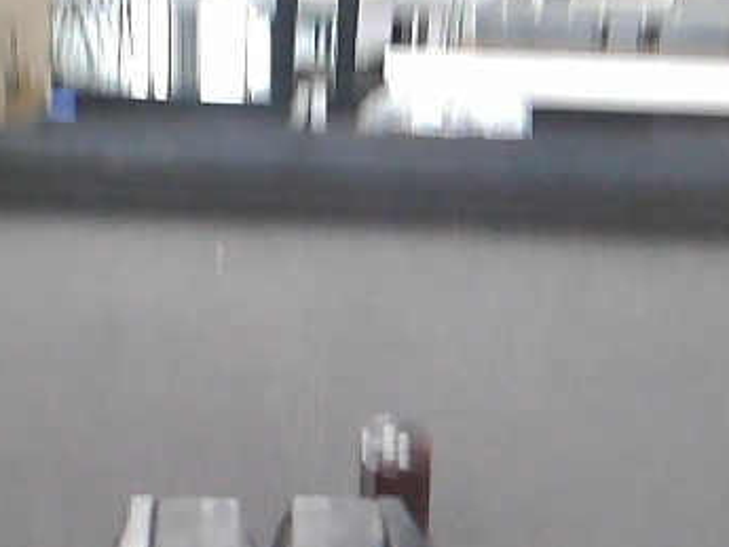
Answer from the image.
how much further back is the surface at (7, 45) compared to the surface at (641, 493)
Use a full sentence.
Answer: The range offset of the surface at (7, 45) beyond the surface at (641, 493) is 46.2cm.
how much further back is the surface at (491, 313) compared to the surface at (708, 491)
Use a full sentence.
Answer: The range offset of the surface at (491, 313) beyond the surface at (708, 491) is 20.2cm.
how much further back is the surface at (163, 338) compared to the surface at (96, 415)
Use a full sentence.
Answer: The range offset of the surface at (163, 338) beyond the surface at (96, 415) is 10.1cm.
how far away is the surface at (218, 404) from the camera in this shot
Use a full sentence.
Answer: The distance between the lens and the surface at (218, 404) is 54.1cm.
How far from the surface at (163, 338) is the surface at (641, 493)? Use a full sentence.
Answer: The estimated distance from the surface at (163, 338) to the surface at (641, 493) is 28.8cm.
